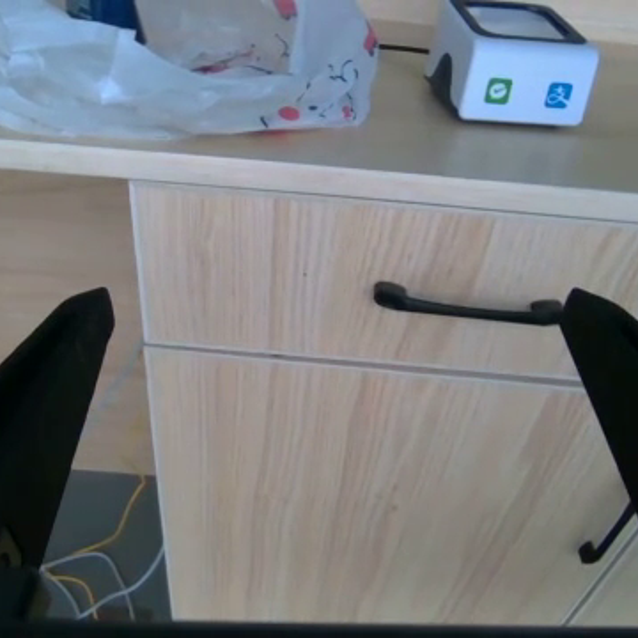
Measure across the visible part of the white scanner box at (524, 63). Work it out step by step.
True size ≈ 12.6 cm
Opposite edges: (428, 57), (596, 68)
Apparent size = √((596 - 428)² + (68 - 57)²) = 168 px
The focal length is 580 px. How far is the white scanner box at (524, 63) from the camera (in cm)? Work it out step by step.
Distance from the camera = focal length × true size / apparent size = 580 × 12.6 / 168 = 43.5 cm
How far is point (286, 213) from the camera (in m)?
0.363
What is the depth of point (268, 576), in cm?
62.2
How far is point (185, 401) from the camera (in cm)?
47.0
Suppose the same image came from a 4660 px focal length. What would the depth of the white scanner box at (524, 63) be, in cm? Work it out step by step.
Distance from the camera = focal length × true size / apparent size = 4660 × 12.6 / 168 = 349.5 cm
